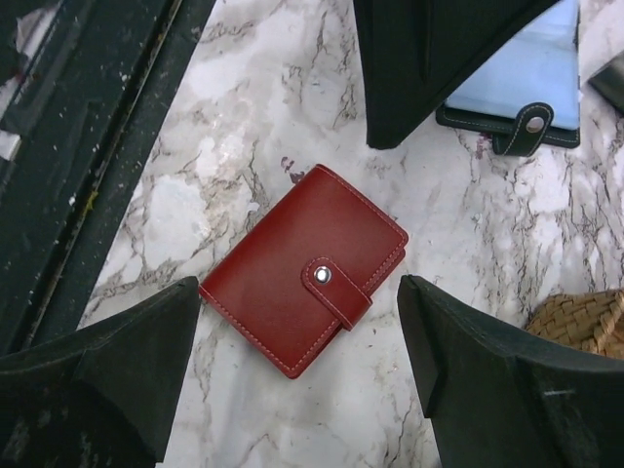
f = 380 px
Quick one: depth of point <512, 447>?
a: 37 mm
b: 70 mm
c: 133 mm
b
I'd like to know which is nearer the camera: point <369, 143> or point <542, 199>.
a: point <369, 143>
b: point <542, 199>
a
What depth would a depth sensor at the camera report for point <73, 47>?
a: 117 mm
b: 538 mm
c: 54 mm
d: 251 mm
d
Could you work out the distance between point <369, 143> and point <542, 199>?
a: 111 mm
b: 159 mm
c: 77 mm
b
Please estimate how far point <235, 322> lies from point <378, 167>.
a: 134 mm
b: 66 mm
a
